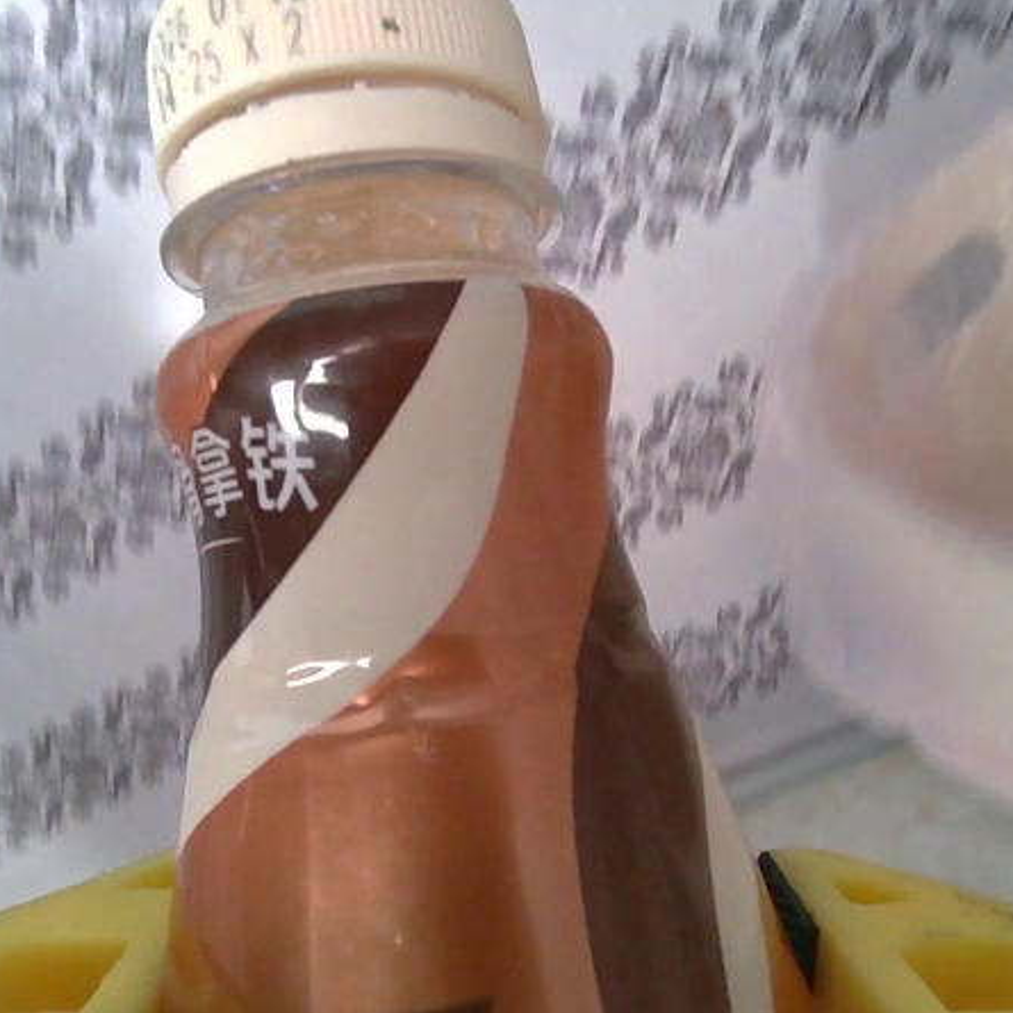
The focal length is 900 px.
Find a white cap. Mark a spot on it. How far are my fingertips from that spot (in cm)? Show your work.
Where the fingertips would meet: at (527, 887), depth ~ 9.3 cm
White cap: at (265, 83), depth ~ 7.0 cm
Ahead = object depth - fingertip depth = 7.0 - 9.3 = -2.3 cm
Right of the fingertips ~ -2.1 cm
Down from the fingertips ~ -7.2 cm
Total distance = sqrt(ahead**2 + right**2 + down**2) = sqrt((-2.3)**2 + (-2.1)**2 + (-7.2)**2) = 7.8 cm
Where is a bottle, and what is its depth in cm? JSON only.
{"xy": [463, 859], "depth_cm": 5.9}
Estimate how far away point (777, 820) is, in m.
0.504
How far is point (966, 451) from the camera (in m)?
0.336
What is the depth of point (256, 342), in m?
0.065
